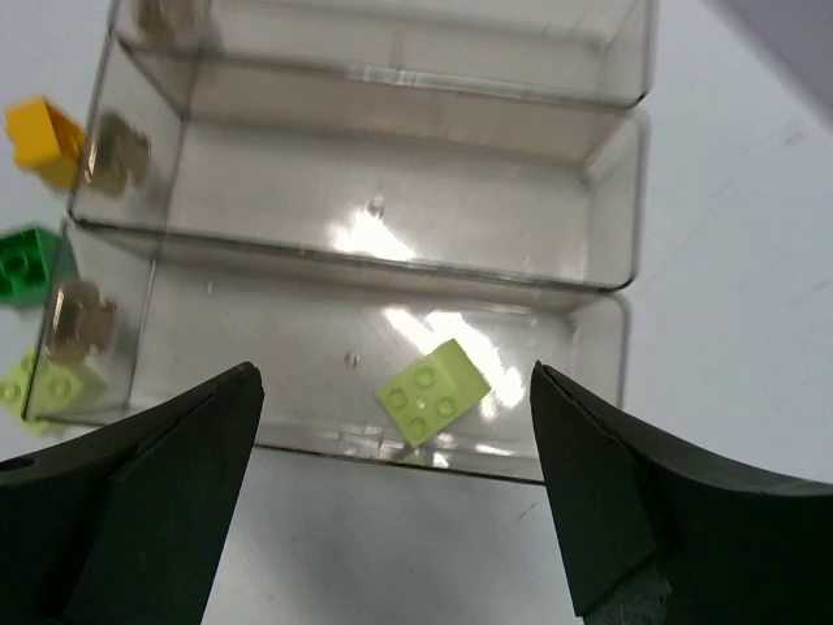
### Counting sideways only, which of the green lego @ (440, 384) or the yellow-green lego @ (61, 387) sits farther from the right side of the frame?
the yellow-green lego

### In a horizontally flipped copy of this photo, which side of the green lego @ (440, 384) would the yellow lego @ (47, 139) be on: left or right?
right

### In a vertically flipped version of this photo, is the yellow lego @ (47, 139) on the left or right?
left

